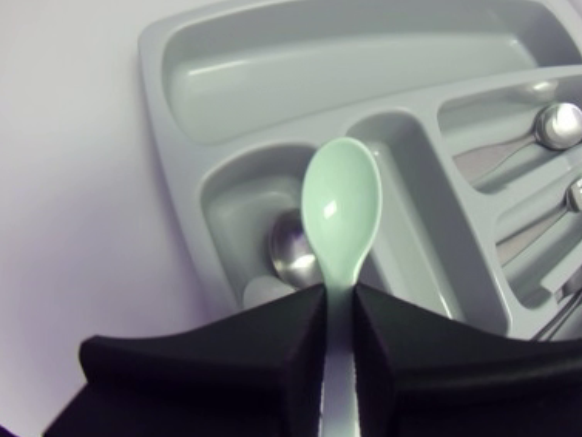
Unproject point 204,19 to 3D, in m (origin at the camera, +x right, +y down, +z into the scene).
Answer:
(-0.048, -0.102, 0.158)

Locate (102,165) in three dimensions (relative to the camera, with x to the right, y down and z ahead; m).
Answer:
(-0.101, -0.026, 0.165)

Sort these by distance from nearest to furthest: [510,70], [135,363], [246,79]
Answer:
[135,363] → [246,79] → [510,70]

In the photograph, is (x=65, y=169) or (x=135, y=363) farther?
(x=65, y=169)

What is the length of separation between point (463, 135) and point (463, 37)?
0.107 m

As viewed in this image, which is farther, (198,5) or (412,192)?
(198,5)

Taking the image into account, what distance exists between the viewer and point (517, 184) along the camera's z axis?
183mm

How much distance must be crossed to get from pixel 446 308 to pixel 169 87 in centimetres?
18.5

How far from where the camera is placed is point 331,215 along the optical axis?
101 mm

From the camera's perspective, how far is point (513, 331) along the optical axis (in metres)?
0.135

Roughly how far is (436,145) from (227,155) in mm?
95

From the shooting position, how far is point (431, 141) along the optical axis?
0.502 ft

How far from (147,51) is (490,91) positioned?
0.623 ft

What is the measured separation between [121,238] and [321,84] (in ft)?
0.473

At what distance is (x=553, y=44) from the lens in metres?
0.231

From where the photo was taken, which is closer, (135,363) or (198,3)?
(135,363)

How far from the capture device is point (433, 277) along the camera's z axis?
169 millimetres

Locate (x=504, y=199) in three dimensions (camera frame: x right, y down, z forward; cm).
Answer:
(10.6, -0.8, 15.3)

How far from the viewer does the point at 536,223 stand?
206 mm

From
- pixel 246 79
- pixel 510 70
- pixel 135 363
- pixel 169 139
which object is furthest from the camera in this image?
pixel 510 70

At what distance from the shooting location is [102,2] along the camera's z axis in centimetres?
18.9

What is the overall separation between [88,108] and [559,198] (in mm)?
339

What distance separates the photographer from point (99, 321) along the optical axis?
0.483ft
